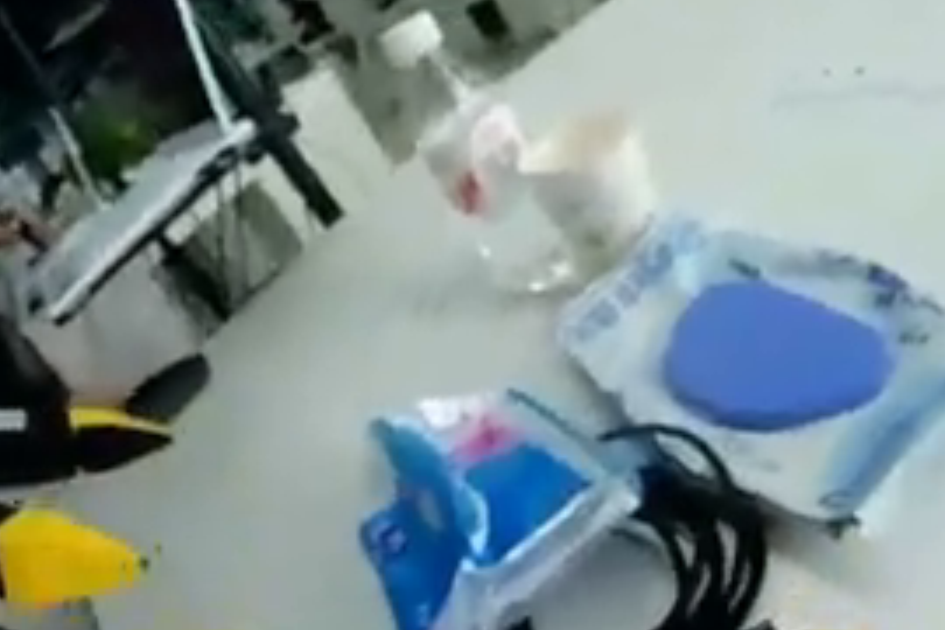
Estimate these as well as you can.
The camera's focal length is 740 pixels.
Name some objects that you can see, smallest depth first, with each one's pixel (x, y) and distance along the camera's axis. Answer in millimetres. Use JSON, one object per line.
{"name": "paper cup", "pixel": [589, 176], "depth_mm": 366}
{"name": "clear plastic bottle", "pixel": [470, 148], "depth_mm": 401}

